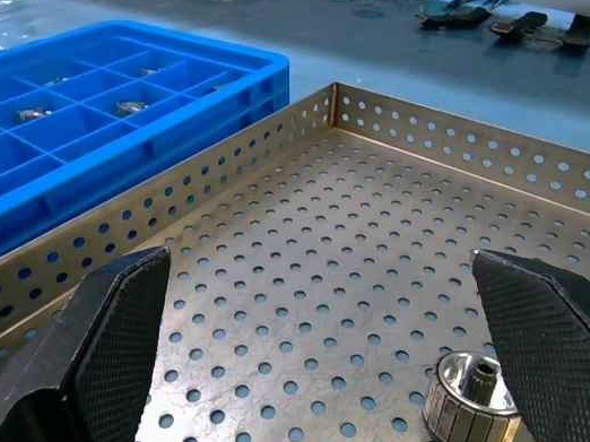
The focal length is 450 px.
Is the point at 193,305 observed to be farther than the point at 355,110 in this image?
No

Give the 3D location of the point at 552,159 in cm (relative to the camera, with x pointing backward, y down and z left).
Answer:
(-30.3, -4.0, -16.9)

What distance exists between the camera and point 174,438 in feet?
0.578

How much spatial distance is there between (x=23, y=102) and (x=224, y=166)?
18.5cm

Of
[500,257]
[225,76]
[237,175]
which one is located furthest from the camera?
[225,76]

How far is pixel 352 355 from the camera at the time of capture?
21.0cm

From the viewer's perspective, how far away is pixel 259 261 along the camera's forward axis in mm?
258

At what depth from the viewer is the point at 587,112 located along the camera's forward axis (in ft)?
1.393

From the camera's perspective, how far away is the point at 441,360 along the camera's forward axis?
184mm

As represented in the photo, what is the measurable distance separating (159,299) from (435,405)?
0.439 feet

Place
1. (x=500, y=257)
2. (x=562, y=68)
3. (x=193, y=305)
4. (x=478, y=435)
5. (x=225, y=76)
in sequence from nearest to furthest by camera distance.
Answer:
1. (x=500, y=257)
2. (x=478, y=435)
3. (x=193, y=305)
4. (x=225, y=76)
5. (x=562, y=68)

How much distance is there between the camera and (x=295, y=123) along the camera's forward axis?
34.5cm

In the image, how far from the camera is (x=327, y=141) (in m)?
0.371

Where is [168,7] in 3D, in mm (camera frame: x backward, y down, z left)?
(-767, -376, 222)

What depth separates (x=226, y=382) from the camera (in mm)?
197

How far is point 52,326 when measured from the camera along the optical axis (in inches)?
2.52

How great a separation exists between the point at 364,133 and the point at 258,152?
0.340 feet

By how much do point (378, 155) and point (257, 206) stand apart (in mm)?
113

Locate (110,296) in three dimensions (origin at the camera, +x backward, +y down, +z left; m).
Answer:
(-0.072, 0.013, 0.031)

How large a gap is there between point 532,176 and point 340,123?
0.152 m

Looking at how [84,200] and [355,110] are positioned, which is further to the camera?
[355,110]

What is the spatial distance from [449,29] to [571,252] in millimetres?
485
